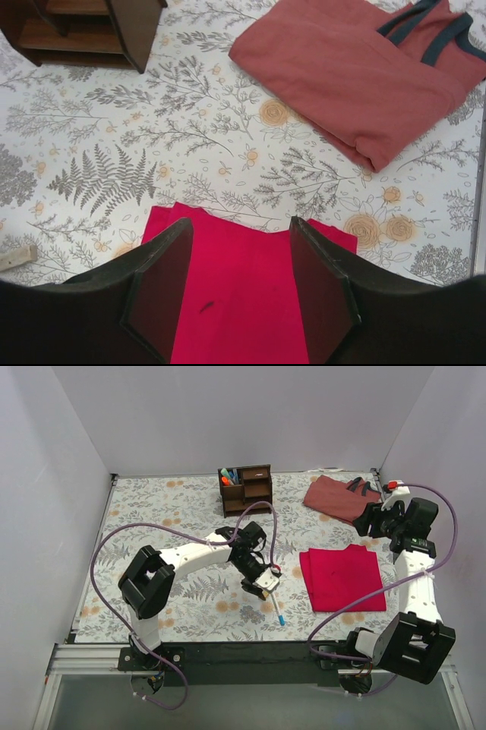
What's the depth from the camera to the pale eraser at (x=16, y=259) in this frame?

Depth: 14.6 inches.

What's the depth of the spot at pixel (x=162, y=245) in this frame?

Depth: 4.0 inches.

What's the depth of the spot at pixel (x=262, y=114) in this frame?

Depth: 15.4 inches.

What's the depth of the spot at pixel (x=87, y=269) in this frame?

Depth: 14.4 inches.

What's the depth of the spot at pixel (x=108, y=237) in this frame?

Depth: 14.7 inches.

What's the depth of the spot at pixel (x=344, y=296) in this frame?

Depth: 2.7 inches.

